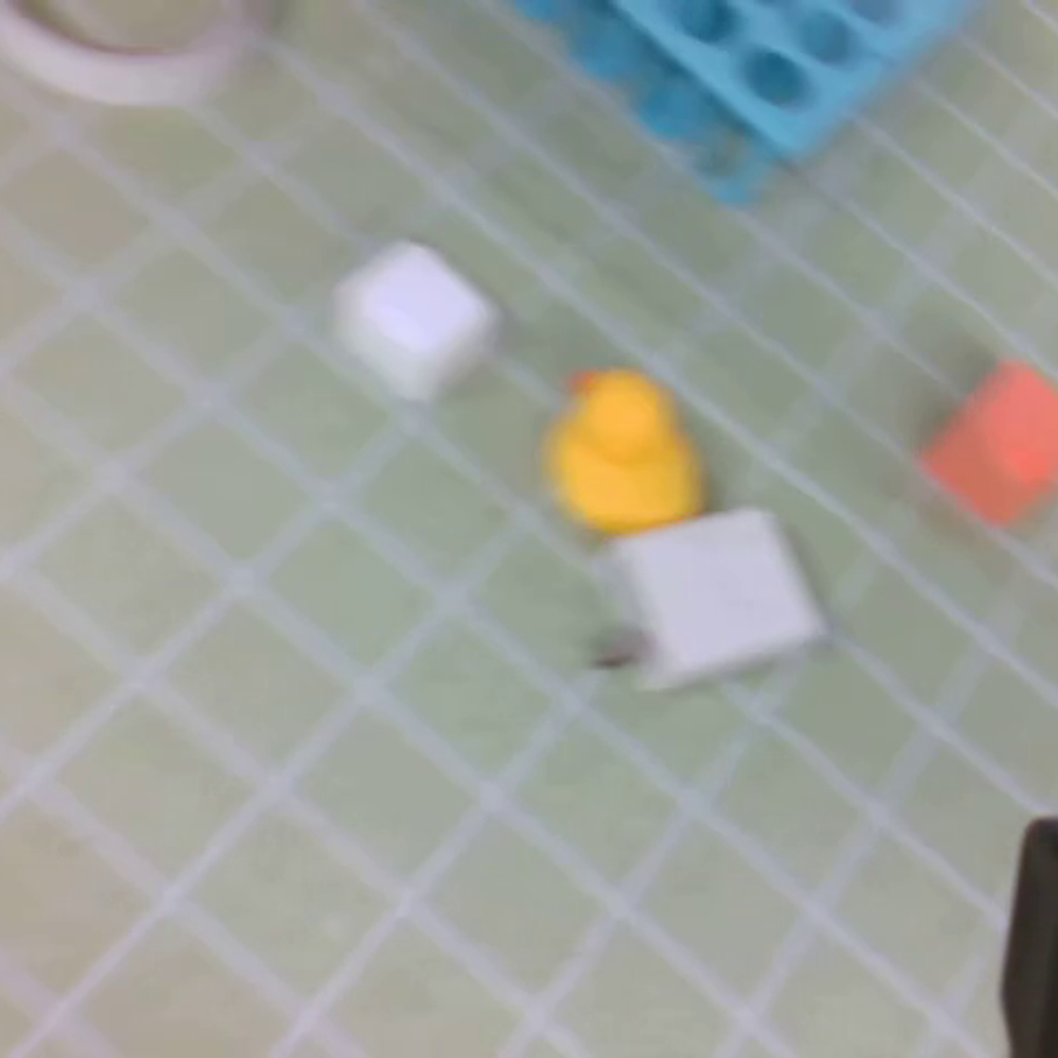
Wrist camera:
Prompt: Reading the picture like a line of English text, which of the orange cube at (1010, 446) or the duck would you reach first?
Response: The duck.

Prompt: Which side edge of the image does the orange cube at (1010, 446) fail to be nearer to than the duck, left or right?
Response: Left.

